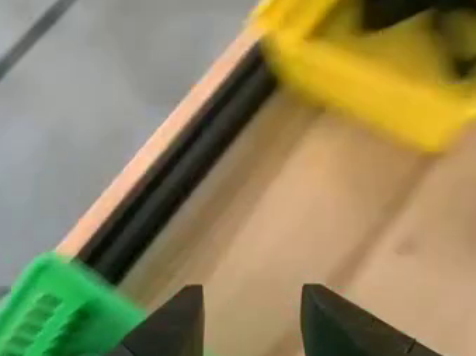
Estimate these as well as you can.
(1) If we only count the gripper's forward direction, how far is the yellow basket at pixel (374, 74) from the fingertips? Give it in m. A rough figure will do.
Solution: Approx. 0.10m
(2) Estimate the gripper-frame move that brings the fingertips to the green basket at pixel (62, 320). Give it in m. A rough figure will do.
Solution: Left: 0.08m, then down: 0.06m, then forward: 0.09m
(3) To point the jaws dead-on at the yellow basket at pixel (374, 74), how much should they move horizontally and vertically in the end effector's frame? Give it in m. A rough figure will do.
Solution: Right: 0.06m, then up: 0.05m
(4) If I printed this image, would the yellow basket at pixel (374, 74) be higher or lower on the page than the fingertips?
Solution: Higher
